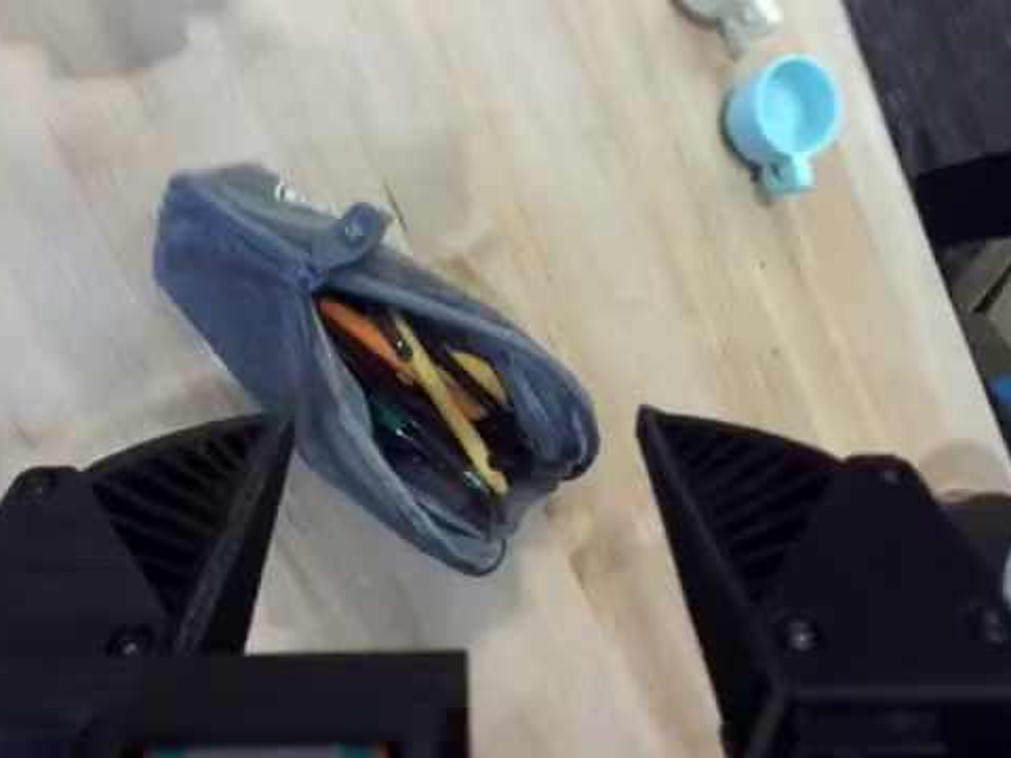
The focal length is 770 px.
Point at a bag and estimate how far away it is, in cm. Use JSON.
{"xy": [251, 249], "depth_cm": 30.7}
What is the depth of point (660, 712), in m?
0.461
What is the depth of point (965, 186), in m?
1.375
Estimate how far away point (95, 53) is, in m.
0.365
